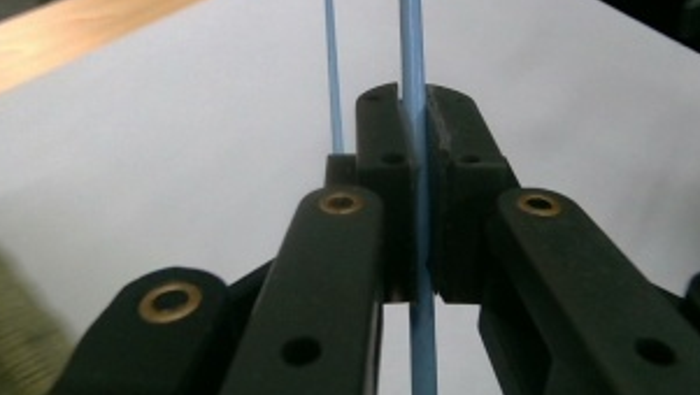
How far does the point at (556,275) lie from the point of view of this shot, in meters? 0.064 meters.
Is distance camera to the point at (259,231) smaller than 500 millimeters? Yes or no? Yes.
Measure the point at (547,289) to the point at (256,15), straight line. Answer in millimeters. 462 millimeters.
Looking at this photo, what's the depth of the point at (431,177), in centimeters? 9.9 centimeters.
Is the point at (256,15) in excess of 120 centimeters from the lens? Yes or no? No.
